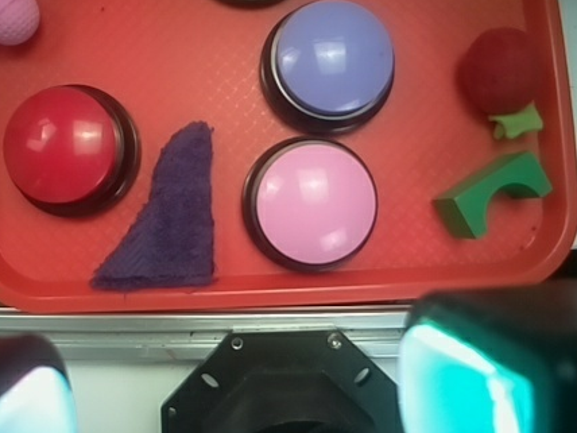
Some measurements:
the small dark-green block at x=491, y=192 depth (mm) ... 283
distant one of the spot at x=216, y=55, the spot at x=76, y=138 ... spot at x=216, y=55
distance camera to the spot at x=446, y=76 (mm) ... 310
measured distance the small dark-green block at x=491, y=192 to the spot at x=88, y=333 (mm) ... 270
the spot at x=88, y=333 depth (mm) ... 277
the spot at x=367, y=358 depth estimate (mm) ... 272
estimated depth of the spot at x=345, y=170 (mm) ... 268
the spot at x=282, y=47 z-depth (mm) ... 264
